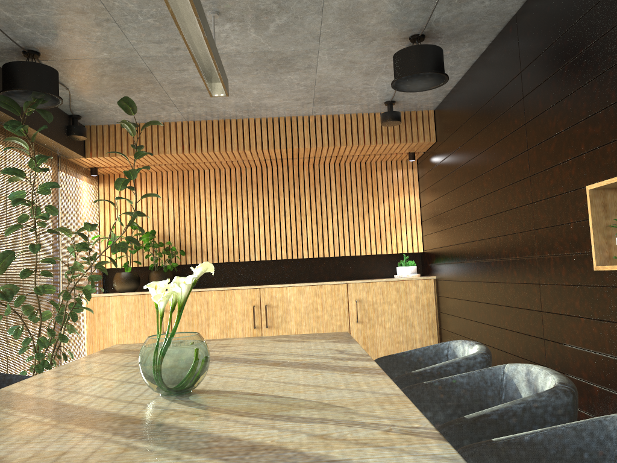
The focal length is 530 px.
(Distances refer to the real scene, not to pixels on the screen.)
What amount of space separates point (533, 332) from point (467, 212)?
1.86 m

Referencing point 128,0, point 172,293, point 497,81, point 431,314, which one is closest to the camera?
point 172,293

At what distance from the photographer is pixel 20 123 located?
486cm

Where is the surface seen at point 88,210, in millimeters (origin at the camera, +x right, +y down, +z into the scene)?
(-3160, -298, 7666)

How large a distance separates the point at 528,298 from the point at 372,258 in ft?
12.7

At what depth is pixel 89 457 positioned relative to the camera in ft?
4.77

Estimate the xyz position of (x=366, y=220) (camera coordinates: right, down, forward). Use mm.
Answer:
(887, -170, 8153)

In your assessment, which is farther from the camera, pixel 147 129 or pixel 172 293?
pixel 147 129

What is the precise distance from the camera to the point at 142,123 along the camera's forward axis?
705 centimetres

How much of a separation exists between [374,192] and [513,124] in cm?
363

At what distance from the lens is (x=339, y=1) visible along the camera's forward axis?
4.16 meters

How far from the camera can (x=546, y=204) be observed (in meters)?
4.12

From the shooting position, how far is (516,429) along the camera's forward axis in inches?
76.3

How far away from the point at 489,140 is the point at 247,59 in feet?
8.15

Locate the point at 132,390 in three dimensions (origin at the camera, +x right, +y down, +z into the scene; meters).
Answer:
(-0.77, 0.70, 2.34)

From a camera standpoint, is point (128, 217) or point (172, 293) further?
point (128, 217)

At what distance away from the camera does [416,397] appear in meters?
2.54

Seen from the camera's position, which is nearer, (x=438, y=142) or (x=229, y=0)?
(x=229, y=0)

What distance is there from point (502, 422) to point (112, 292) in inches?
286

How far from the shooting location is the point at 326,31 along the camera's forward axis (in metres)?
4.65

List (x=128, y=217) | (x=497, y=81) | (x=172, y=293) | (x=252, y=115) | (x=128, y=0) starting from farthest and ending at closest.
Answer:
(x=128, y=217) → (x=252, y=115) → (x=497, y=81) → (x=128, y=0) → (x=172, y=293)

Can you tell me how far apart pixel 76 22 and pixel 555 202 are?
13.1 ft

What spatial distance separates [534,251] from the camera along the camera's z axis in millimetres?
4377
